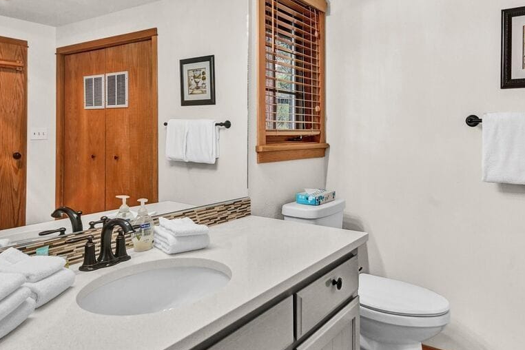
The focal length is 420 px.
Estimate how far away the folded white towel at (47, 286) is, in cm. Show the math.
Opposite edges: (32, 296), (75, 277)
True size ~ 10.8 cm
Apparent size = sqrt((75 - 32)**2 + (296 - 277)**2) = 47 px
Distance = focal length * true size / apparent size = 420 * 10.8 / 47 = 96.5 cm
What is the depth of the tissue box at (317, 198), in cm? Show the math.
Opposite edges: (295, 197), (335, 197)
True size ~ 21.3 cm
Apparent size = 335 - 295 = 40 px
Distance = focal length * true size / apparent size = 420 * 21.3 / 40 = 223.7 cm
